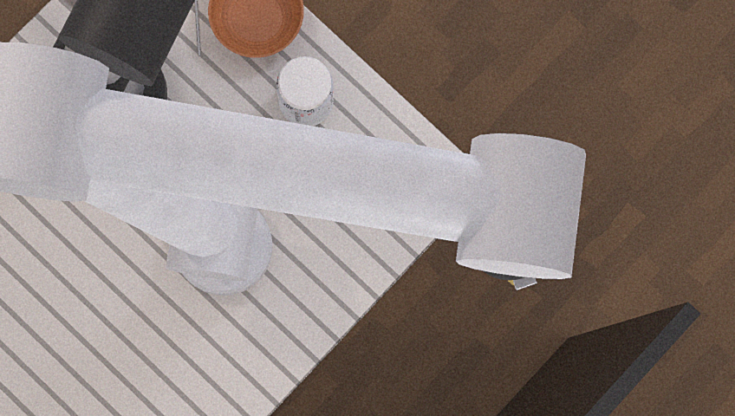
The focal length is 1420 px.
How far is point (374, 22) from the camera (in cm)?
254.6
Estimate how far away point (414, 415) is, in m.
2.450
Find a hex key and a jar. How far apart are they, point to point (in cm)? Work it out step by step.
Hex key: at (198, 28), depth ≈ 188.7 cm
Jar: at (305, 91), depth ≈ 176.8 cm
Difference across the image ≈ 17.6 cm
Depth difference = 188.7 - 176.8 = 11.9 cm
Total distance = sqrt(difference across the image^2 + depth difference^2) = sqrt(17.6^2 + 11.9^2) = 21.2 cm
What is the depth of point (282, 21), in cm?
189.1
